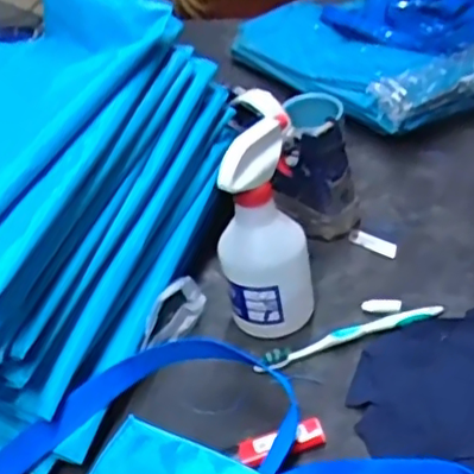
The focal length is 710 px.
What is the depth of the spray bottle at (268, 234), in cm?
62.4
